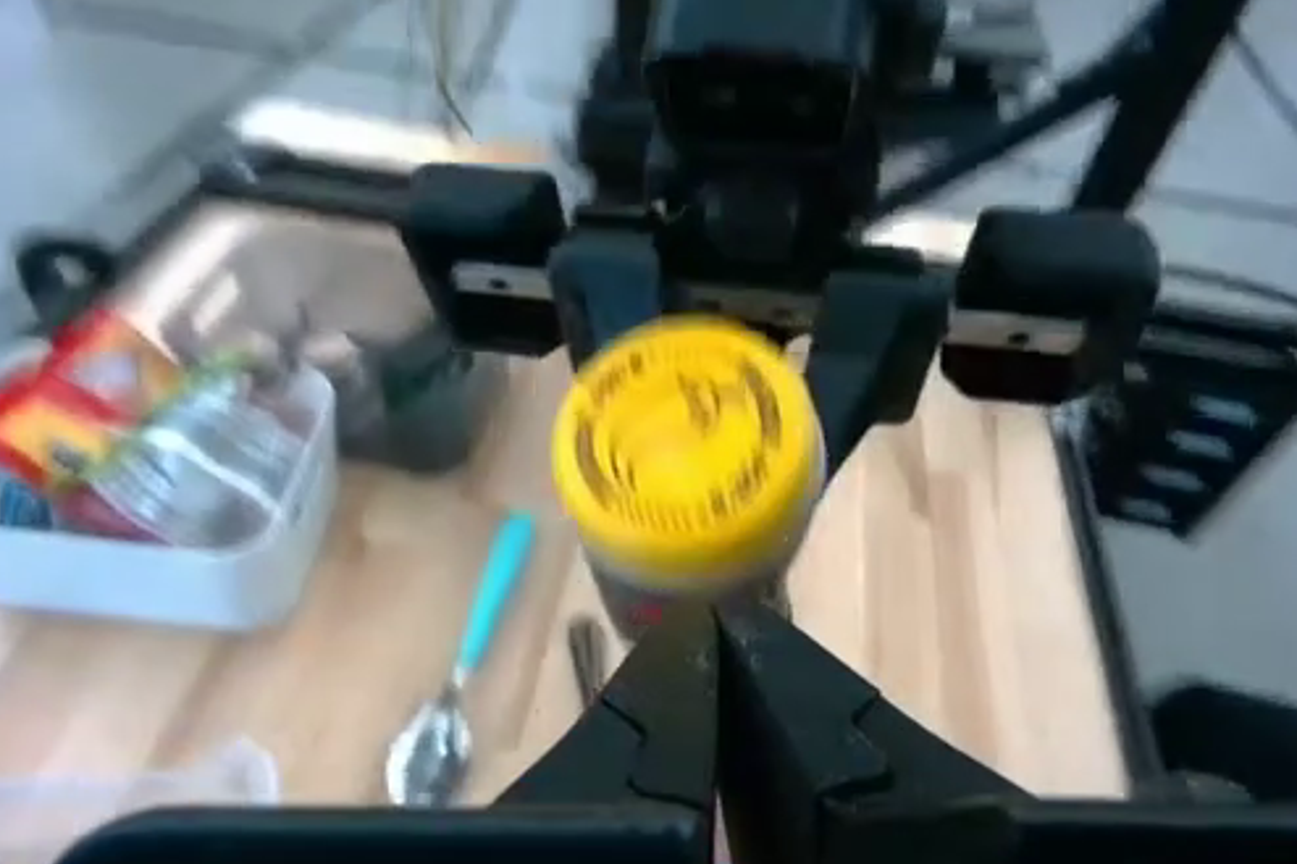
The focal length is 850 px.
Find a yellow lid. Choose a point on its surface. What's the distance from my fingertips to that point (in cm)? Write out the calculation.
Where the fingertips would meet: pixel (705, 624), depth ≈ 11.0 cm
Yellow lid: pixel (686, 442), depth ≈ 15.2 cm
Ahead = object depth − fingertip depth = 15.2 − 11.0 = 4.2 cm
Right of the fingertips ≈ 0.1 cm
Down from the fingertips ≈ -2.5 cm
Distance = √(ahead² + right² + down²) = √(4.2² + 0.1² + (-2.5)²) = 4.9 cm
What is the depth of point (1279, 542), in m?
1.742
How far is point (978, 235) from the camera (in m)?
0.201
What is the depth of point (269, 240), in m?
0.712
